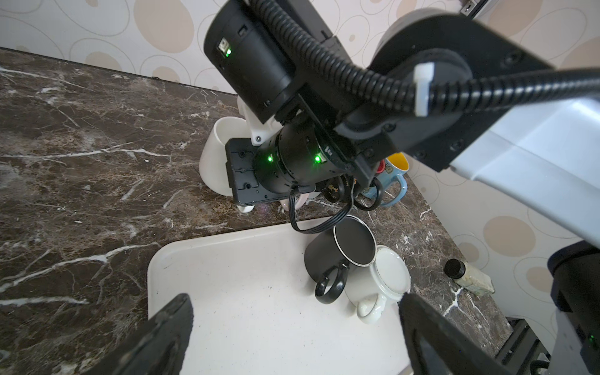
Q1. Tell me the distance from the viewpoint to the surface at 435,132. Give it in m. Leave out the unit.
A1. 0.103

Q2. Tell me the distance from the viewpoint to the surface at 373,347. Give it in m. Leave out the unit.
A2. 0.338

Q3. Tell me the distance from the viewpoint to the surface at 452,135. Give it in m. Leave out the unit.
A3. 0.108

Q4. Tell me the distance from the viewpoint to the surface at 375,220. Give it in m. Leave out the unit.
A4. 0.520

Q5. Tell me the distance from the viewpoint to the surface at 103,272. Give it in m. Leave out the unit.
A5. 0.250

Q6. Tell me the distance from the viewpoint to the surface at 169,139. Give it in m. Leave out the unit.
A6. 0.393

